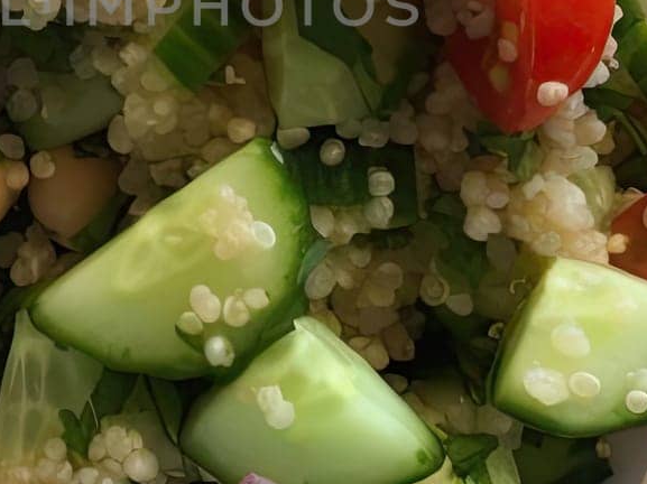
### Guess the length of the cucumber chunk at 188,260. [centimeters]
3.7 centimeters

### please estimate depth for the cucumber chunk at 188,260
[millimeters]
281 millimeters

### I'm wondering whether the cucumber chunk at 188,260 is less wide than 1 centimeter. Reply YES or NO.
NO

